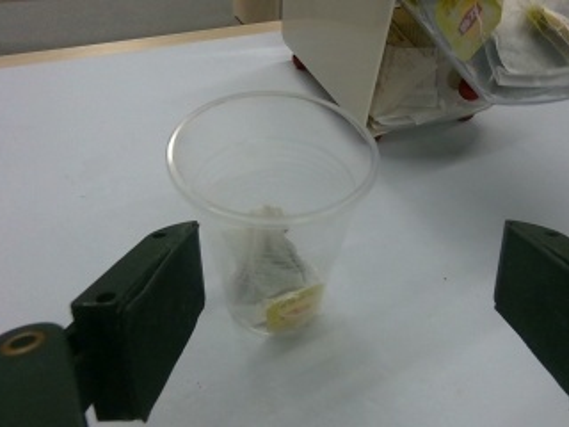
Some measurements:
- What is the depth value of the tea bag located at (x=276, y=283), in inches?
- 6.1 inches.
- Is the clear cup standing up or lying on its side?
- The clear cup is standing upright.
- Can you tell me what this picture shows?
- Two dark gripper fingers reach over a white table where a clear plastic cup holds a tea bag with a yellow tag, with a white box and a clear container holding more tea bags behind it.
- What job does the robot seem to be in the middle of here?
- Putting a tea bag in a cup
